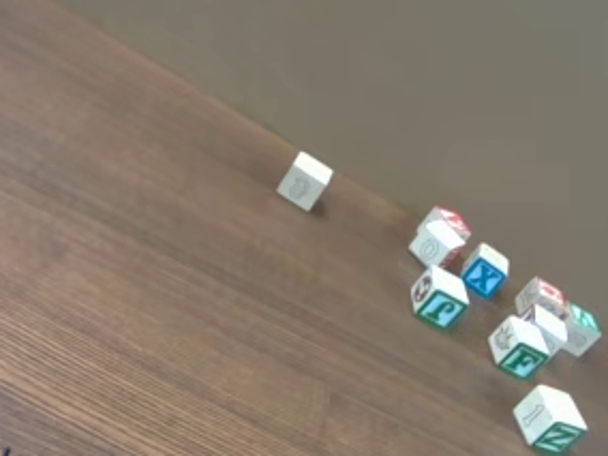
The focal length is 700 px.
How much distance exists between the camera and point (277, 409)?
363 millimetres

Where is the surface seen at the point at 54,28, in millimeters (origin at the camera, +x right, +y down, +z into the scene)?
(-202, -162, 567)

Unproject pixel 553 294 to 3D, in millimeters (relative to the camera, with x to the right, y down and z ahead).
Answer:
(218, 58, 600)

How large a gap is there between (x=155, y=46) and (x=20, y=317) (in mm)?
358

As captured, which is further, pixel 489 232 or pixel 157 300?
pixel 489 232

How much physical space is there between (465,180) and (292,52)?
0.197m

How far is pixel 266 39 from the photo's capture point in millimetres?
602

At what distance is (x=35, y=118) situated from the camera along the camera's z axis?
1.482ft

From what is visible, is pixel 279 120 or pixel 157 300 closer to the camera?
pixel 157 300

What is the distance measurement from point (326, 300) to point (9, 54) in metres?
0.284

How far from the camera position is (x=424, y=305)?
20.08 inches

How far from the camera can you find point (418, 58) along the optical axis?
591 mm

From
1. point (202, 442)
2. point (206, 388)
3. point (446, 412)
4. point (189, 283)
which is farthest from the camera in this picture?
point (446, 412)

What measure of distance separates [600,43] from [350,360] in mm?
347

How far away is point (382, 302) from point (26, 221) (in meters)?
0.246

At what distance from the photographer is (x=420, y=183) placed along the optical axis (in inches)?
25.48

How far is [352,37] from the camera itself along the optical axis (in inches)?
23.23

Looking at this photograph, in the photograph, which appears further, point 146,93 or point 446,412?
point 146,93

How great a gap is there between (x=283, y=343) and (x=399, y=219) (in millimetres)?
256

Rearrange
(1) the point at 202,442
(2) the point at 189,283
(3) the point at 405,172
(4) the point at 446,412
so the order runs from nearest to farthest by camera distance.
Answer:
(1) the point at 202,442 → (2) the point at 189,283 → (4) the point at 446,412 → (3) the point at 405,172

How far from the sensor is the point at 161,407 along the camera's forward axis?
32.5 centimetres

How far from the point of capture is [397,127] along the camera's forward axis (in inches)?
24.54

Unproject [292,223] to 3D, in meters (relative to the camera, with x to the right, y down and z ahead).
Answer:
(-0.008, -0.004, 0.522)
